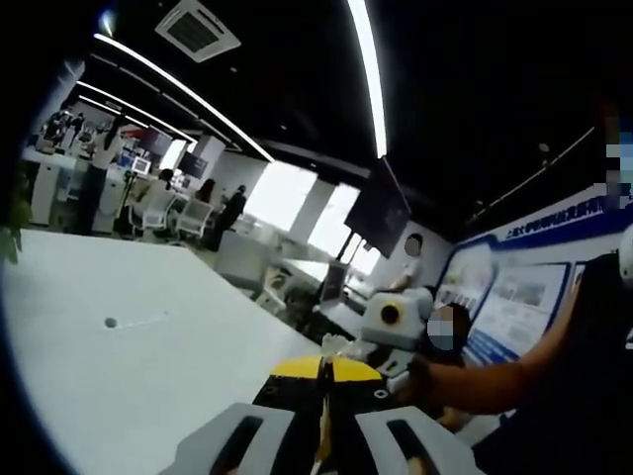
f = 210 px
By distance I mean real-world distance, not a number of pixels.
measured distance point (x=406, y=428) to point (x=320, y=254)	485 cm
depth at point (x=341, y=285)	121 cm
point (x=215, y=146) depth from viewpoint	487 cm
farthest of point (x=294, y=109) and point (x=320, y=254)	point (x=320, y=254)
sensor-to-point (x=406, y=428) distance	4 cm
point (x=183, y=159) distance to camera	248 cm
point (x=215, y=146) distance from point (x=294, y=109)	347 cm
point (x=206, y=204) distance to camera	256 cm
